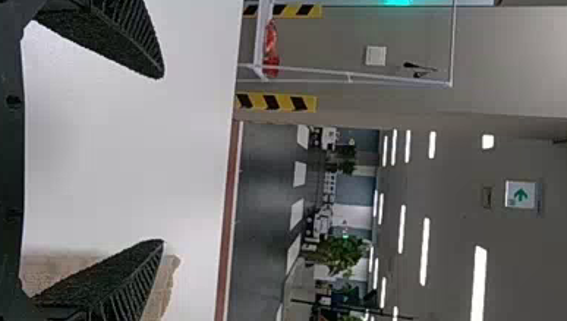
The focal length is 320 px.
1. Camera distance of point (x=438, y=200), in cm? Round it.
554
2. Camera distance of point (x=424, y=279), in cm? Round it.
597
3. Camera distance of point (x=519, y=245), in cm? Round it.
290
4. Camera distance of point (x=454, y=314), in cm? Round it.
439
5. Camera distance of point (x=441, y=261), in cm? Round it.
511
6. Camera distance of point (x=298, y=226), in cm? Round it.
798
